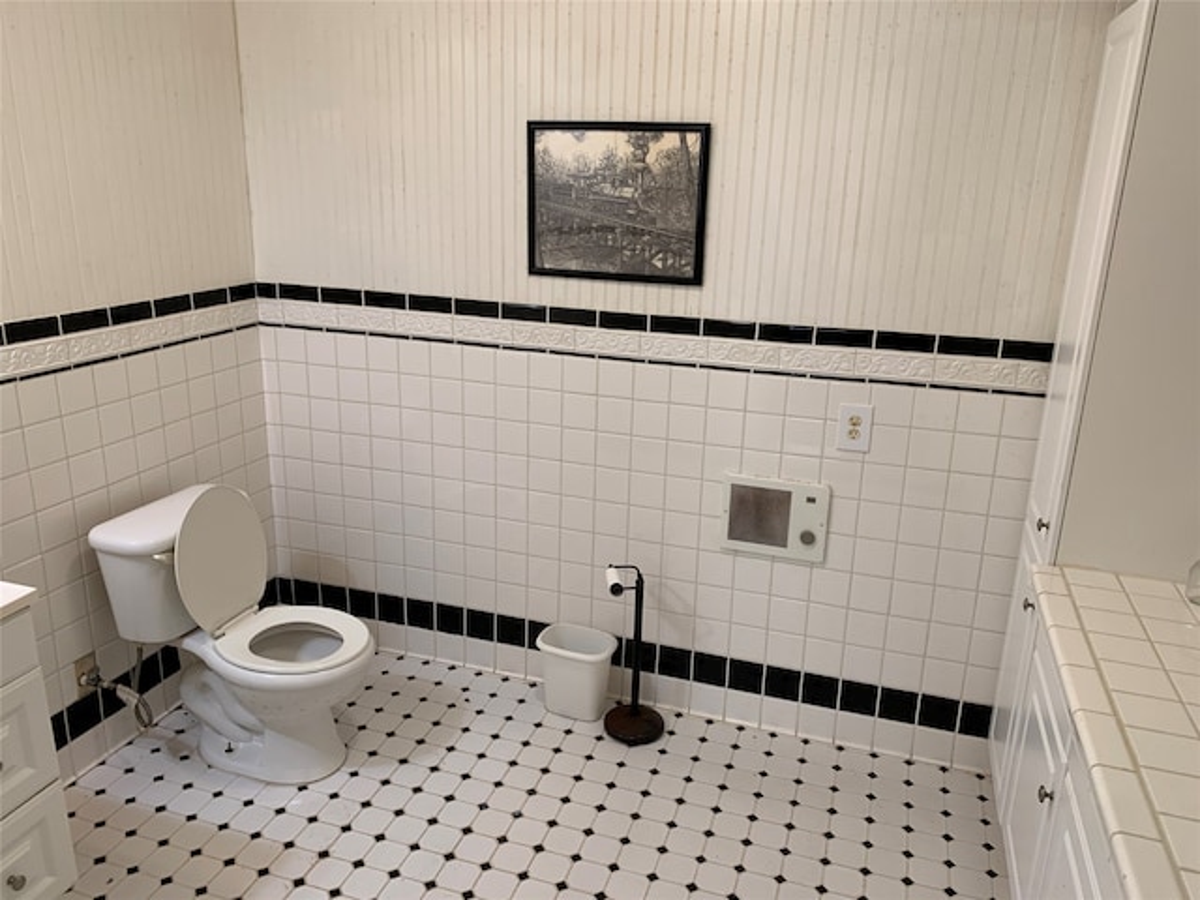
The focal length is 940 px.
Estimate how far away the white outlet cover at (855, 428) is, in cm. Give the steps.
Opposite edges: (854, 404), (854, 452)
Physical size ≈ 14.1 cm
Size in pixels = 452 − 404 = 48 px
Distance = focal length × physical size / size in pixels = 940 × 14.1 / 48 = 276.1 cm
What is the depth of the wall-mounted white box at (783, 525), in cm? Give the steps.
Opposite edges: (723, 514), (829, 525)
Physical size ≈ 32.1 cm
Size in pixels = √((829 − 723)² + (525 − 514)²) = 107 px
Distance = focal length × physical size / size in pixels = 940 × 32.1 / 107 = 282.0 cm
